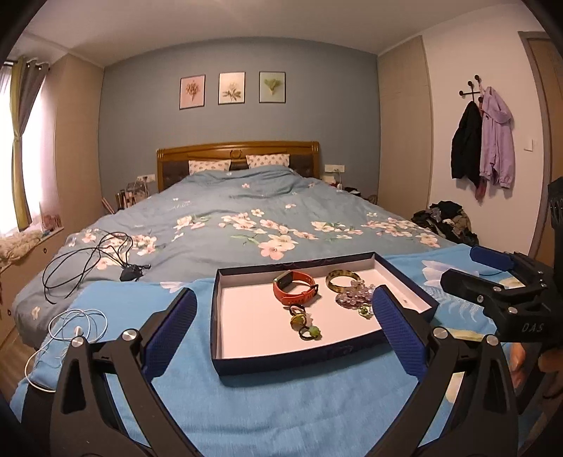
- What would you say the width of the orange watch at 286,278 is? [centimetres]
- The physical width of the orange watch at 286,278 comes out to 6.9 cm.
- I need to know which is nearer the camera, the orange watch at 286,278 or the light blue floral blanket at 212,221.
- Of the orange watch at 286,278 and the light blue floral blanket at 212,221, the one in front from the camera's view is the orange watch.
